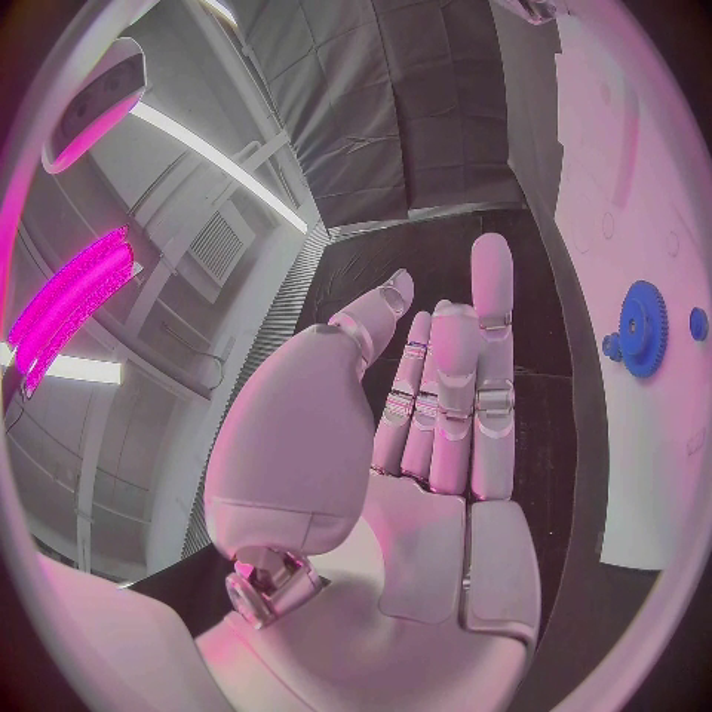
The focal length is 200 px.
Estimate the true distance between the spot at pixel (273, 337) and the spot at pixel (294, 284).
(a) 0.41 m
(b) 0.20 m
(a) 0.41 m
How much further from the lens than the spot at pixel (533, 331) is the spot at pixel (294, 284)?
(a) 0.67 m
(b) 0.96 m
(b) 0.96 m
Give me the range from the camera to the spot at pixel (441, 223).
(a) 0.65 m
(b) 1.66 m
(c) 2.66 m
(d) 1.04 m
(d) 1.04 m
whats closer to the camera the spot at pixel (208, 398) or the spot at pixel (337, 183)
(a) the spot at pixel (337, 183)
(b) the spot at pixel (208, 398)
(a) the spot at pixel (337, 183)
Quick sanity check: the spot at pixel (208, 344) more than 1 m out from the camera?
(a) Yes
(b) No
(a) Yes
